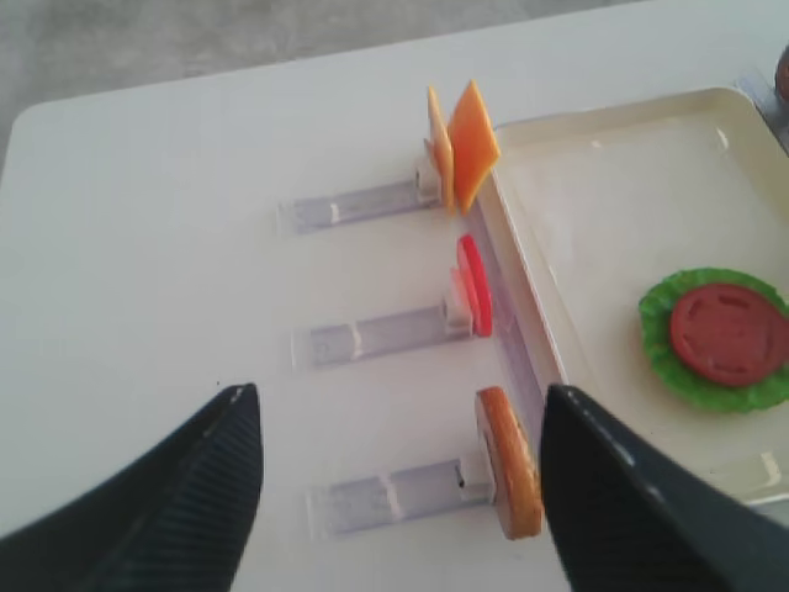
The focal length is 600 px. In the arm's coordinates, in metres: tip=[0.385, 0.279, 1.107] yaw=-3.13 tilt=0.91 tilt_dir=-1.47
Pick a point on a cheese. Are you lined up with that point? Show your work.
Cheese: pixel (461, 143)
Spot straight below the gripper: (450, 562)
Offset right in the image ~ 0.028 m
Offset up in the image ~ 0.319 m
Image right, in the arm's axes = (cos(yaw), sin(yaw)) = (cos(-3.13), sin(-3.13)) = (-1.000, -0.012)
Image up, in the arm's axes = (-sin(yaw), cos(yaw)) = (0.012, -1.000)
Move = offset right * image right + offset up * image up = 0.028 * (-1.000, -0.012) + 0.319 * (0.012, -1.000) = (-0.024, -0.319) m
Target = tip + move = (0.385, 0.279) + (-0.024, -0.319) = (0.361, -0.040) m
Distance to move = sqrt((-0.024)**2 + (-0.319)**2) = 0.320 m
Lined up (within 0.02 m)? 0.320 >= 0.02, so no
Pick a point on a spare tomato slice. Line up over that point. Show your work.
Spare tomato slice: pixel (475, 284)
Spot straight below the gripper: (450, 562)
Offset right in the image ~ 0.029 m
Offset up in the image ~ 0.169 m
Image right, in the arm's axes = (cos(yaw), sin(yaw)) = (cos(-3.13), sin(-3.13)) = (-1.000, -0.012)
Image up, in the arm's axes = (-sin(yaw), cos(yaw)) = (0.012, -1.000)
Move = offset right * image right + offset up * image up = 0.029 * (-1.000, -0.012) + 0.169 * (0.012, -1.000) = (-0.027, -0.169) m
Target = tip + move = (0.385, 0.279) + (-0.027, -0.169) = (0.358, 0.110) m
Distance to move = sqrt((-0.027)**2 + (-0.169)**2) = 0.171 m
Lined up before moving (within 0.02 m)? 0.171 >= 0.02, so no
